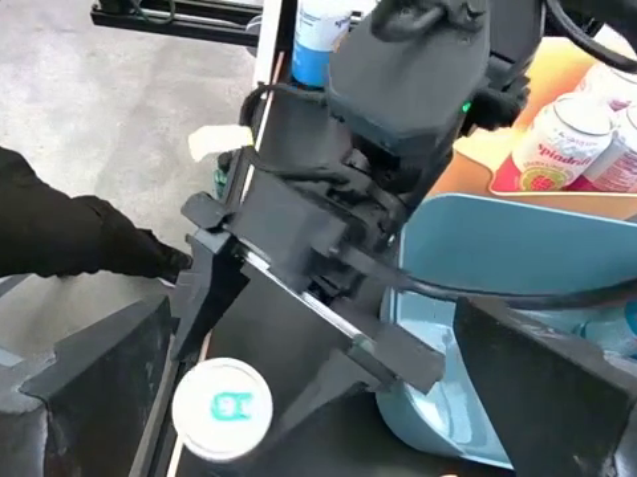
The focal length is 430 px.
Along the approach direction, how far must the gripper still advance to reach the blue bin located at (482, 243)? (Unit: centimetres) 24.4 cm
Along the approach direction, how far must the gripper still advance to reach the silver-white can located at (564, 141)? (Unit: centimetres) 29.8 cm
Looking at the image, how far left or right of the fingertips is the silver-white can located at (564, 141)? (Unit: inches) 10.0 in to the right
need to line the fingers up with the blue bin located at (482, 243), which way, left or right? right
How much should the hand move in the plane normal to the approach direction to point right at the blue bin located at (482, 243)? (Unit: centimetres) 16.8 cm to the right, 7.3 cm down
